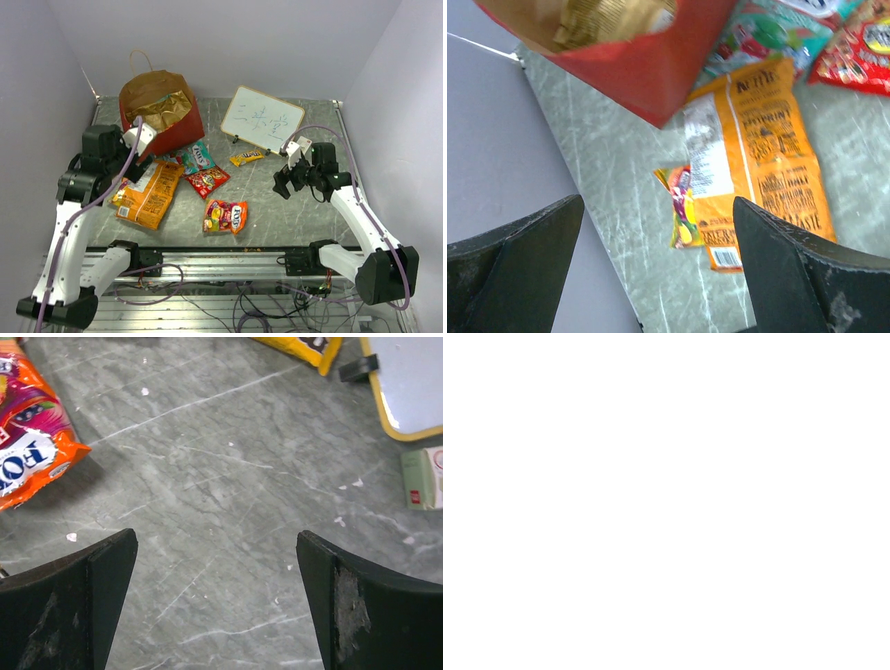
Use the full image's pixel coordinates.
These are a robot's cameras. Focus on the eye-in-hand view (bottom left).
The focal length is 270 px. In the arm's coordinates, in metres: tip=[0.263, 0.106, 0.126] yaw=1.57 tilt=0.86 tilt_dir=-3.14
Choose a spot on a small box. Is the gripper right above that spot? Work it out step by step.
Small box: pixel (422, 479)
Where the gripper would land: (224, 516)
Offset right in the picture ≈ 0.176 m
Offset up in the picture ≈ 0.036 m
Picture right, in the arm's axes = (cos(yaw), sin(yaw)) = (cos(1.57), sin(1.57)) = (0.001, 1.000)
Picture up, in the arm's axes = (-sin(yaw), cos(yaw)) = (-1.000, 0.001)
Move = offset right × picture right + offset up × picture up = 0.176 × (0.001, 1.000) + 0.036 × (-1.000, 0.001) = (-0.036, 0.176) m
Target = tip + move = (0.263, 0.106) + (-0.036, 0.176) = (0.227, 0.282) m
Length of the move = √((-0.036)² + 0.176²) = 0.180 m
Lined up (within 0.02 m)? 0.180 ≥ 0.02, so no
